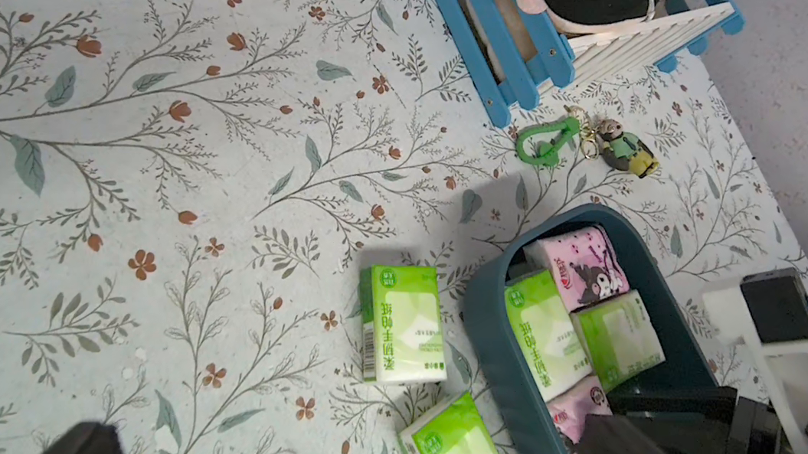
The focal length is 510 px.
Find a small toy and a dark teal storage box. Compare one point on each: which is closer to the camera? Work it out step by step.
Small toy: at (626, 155), depth ≈ 53.5 cm
Dark teal storage box: at (683, 373), depth ≈ 42.4 cm
Comparison: 42.4 < 53.5
Closer to the camera: dark teal storage box
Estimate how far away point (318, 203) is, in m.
0.398
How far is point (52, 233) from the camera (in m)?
0.319
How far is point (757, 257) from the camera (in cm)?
58.7
